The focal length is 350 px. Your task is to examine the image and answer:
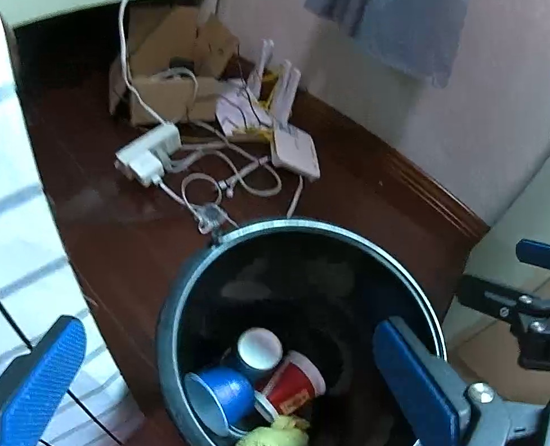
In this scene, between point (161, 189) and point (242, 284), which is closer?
point (242, 284)

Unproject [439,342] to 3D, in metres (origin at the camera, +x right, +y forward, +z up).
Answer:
(0.152, 0.272, -0.106)

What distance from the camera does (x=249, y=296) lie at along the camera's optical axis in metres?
0.377

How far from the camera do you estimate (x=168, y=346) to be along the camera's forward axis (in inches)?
8.36

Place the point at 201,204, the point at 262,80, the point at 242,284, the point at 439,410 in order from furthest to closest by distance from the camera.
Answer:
1. the point at 262,80
2. the point at 201,204
3. the point at 242,284
4. the point at 439,410

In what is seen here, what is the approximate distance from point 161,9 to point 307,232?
779mm

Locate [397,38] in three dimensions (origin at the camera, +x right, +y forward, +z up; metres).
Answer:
(0.212, 0.486, 0.300)

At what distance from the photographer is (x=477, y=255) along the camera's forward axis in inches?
26.17

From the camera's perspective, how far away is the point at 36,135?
611 millimetres

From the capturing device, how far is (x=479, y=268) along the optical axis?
0.590 meters

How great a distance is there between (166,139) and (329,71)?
0.441m

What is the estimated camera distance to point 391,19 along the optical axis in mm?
475

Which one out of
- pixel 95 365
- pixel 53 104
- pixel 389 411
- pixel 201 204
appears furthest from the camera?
pixel 53 104

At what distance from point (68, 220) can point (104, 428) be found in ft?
1.308

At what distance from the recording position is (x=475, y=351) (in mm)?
463

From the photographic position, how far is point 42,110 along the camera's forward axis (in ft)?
2.186

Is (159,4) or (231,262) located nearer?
(231,262)

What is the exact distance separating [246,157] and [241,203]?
0.135 m

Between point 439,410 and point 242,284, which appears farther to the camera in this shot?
point 242,284

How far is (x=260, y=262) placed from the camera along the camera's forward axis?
0.340 metres

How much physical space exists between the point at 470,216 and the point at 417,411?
0.790 m

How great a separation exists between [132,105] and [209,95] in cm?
17.5

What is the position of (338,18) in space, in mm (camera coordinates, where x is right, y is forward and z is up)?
(134, 571, 389)
